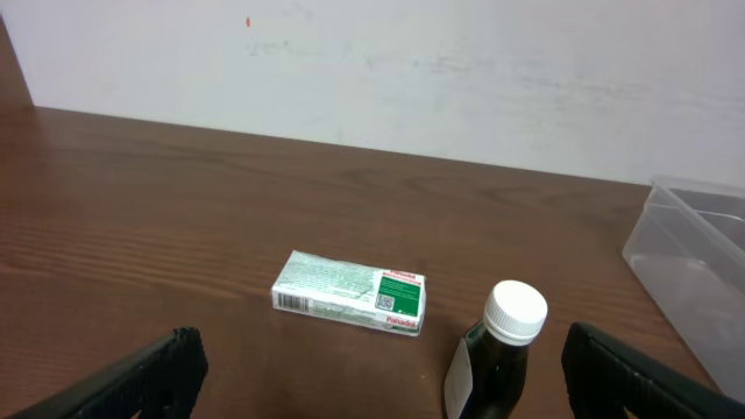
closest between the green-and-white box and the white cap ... white cap
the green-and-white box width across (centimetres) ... 5
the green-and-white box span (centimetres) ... 12
